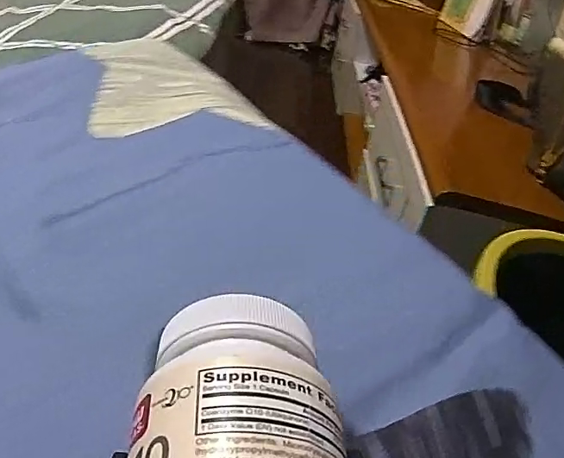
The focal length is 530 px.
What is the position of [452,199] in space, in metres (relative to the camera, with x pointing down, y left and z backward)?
(-0.046, -0.228, -0.690)

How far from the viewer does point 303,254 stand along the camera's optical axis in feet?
0.80

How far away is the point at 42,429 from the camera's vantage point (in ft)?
0.49

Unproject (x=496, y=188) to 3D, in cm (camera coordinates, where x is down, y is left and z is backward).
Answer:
(-6.9, -30.8, -72.5)

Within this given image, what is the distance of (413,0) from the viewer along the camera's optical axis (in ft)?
5.81

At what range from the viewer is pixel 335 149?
2049 millimetres

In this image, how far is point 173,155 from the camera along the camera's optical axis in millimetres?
290

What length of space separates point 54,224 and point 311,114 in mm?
2129

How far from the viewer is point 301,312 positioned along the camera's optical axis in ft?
0.70

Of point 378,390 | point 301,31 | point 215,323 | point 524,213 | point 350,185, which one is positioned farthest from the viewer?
point 301,31

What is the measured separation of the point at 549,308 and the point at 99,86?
395 millimetres

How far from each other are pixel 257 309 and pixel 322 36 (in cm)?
295.4

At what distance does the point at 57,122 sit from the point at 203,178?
0.10 meters

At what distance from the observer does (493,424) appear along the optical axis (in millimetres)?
184

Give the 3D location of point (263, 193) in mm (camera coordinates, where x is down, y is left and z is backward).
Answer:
(-18, 9, -276)

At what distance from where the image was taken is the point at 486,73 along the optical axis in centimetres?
122.2

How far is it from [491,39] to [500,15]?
146mm

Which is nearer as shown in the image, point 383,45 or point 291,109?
point 383,45

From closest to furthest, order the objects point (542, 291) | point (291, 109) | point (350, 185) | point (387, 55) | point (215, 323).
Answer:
point (215, 323), point (350, 185), point (542, 291), point (387, 55), point (291, 109)

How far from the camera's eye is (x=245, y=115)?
1.123 feet

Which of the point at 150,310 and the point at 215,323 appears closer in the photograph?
the point at 215,323

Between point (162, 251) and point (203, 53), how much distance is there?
3.174ft

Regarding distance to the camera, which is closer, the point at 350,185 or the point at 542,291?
the point at 350,185
